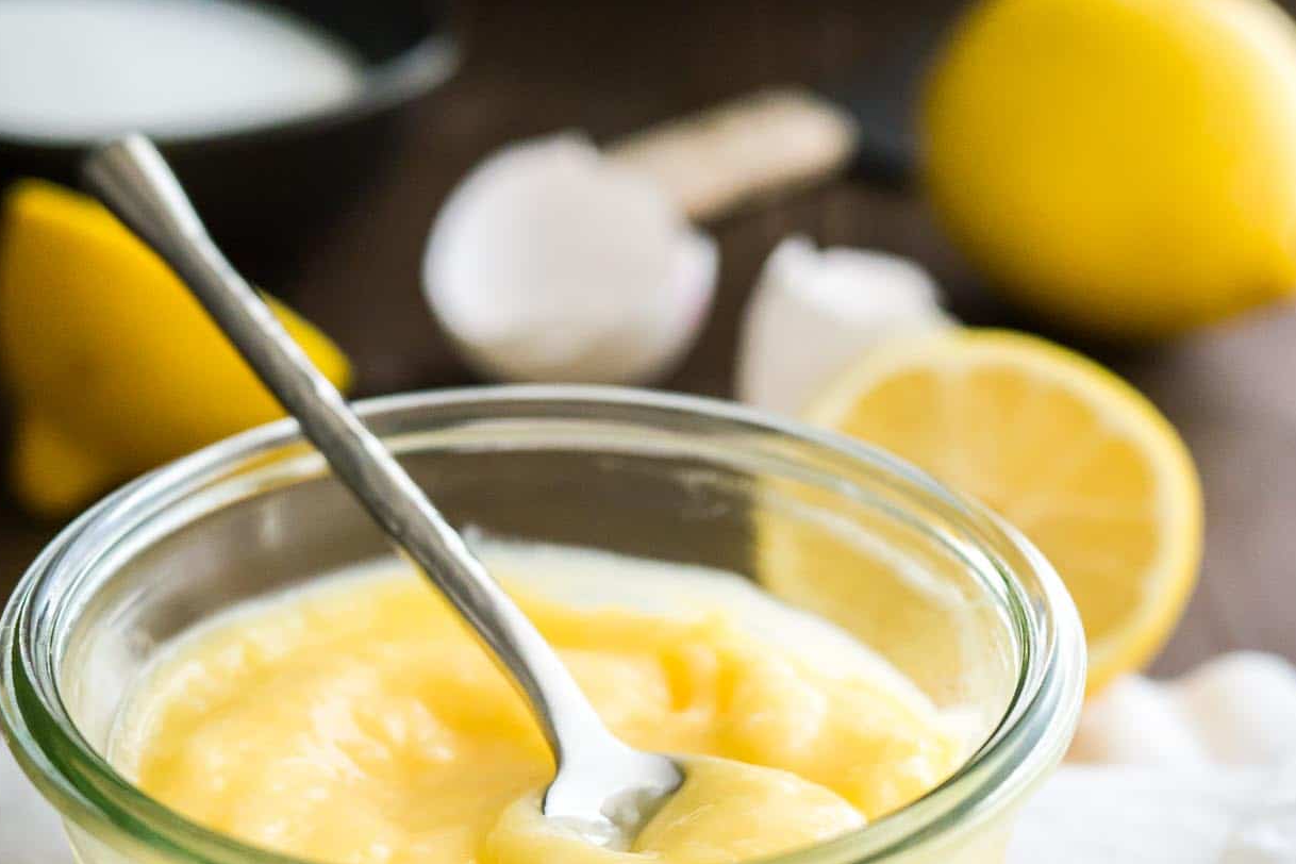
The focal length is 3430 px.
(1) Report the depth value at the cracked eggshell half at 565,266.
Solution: 0.524 meters
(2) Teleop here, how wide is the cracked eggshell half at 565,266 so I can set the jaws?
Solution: 0.044 meters
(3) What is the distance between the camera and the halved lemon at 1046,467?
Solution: 0.444 meters
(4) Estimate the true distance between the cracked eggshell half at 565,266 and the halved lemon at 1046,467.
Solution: 0.108 meters
